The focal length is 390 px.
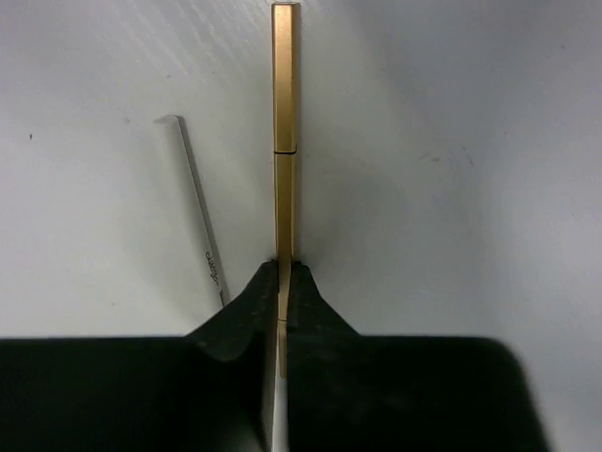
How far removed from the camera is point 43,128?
0.126 meters

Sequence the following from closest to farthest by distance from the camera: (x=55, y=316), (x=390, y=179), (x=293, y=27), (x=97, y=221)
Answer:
(x=293, y=27)
(x=390, y=179)
(x=97, y=221)
(x=55, y=316)

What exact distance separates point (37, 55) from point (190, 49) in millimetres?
47

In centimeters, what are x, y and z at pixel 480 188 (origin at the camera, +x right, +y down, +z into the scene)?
(5.7, -1.2, 12.2)

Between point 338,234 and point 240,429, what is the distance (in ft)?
0.266

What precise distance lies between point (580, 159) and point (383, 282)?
0.246ft

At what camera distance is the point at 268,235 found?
141mm

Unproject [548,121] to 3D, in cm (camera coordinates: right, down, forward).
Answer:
(7.0, -3.0, 10.8)

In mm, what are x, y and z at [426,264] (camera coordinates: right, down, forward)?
(46, 14, 141)

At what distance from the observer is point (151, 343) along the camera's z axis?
0.035 m

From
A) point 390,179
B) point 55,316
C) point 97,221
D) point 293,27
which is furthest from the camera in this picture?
point 55,316

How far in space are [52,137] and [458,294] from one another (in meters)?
0.154

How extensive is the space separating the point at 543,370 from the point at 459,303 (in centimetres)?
5.8

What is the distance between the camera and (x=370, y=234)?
13.6 cm

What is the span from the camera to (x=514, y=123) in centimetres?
10.9

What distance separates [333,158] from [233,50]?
4.2 centimetres

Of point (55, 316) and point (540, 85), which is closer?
point (540, 85)

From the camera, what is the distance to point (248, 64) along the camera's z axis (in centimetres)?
10.8

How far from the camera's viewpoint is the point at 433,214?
0.129m

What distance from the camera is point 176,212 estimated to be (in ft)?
0.456

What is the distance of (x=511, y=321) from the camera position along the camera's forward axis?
153 mm

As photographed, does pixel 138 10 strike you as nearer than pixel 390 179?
Yes

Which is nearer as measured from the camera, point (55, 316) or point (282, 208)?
point (282, 208)
